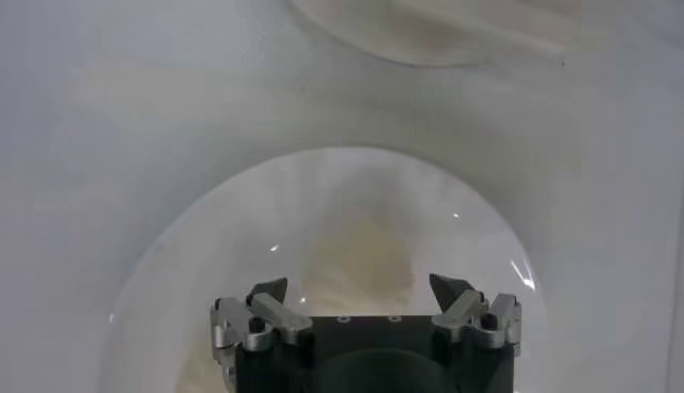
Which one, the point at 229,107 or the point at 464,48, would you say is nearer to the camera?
the point at 229,107

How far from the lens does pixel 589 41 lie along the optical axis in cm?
30.8

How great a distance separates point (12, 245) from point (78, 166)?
0.198 ft

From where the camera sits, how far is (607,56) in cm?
31.2

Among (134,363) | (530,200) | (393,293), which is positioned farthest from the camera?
(530,200)

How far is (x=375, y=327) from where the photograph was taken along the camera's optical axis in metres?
0.157

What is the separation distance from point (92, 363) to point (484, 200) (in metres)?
0.285

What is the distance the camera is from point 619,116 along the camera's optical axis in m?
0.314

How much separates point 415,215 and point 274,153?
0.110 meters

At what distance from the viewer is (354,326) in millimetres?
158

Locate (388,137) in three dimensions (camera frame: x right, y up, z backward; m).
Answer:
(0.033, 0.050, -0.266)

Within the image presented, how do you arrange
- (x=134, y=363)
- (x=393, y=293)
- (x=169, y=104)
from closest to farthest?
1. (x=134, y=363)
2. (x=169, y=104)
3. (x=393, y=293)

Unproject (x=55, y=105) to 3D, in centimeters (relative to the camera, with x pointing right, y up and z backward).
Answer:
(-18.3, 6.2, -21.9)

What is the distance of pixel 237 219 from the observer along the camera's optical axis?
224 millimetres

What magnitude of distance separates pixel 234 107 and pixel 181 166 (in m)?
0.054

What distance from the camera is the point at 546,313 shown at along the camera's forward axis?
295mm

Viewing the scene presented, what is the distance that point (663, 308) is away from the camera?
1.060ft

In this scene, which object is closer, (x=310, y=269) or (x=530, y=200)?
(x=310, y=269)

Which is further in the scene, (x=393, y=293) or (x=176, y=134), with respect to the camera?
(x=393, y=293)

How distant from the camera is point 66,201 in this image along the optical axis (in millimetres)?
220

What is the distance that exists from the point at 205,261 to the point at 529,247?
25.2 cm

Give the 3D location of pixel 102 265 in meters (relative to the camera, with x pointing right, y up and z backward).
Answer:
(-0.156, -0.040, -0.224)

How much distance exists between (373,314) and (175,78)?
0.214 metres
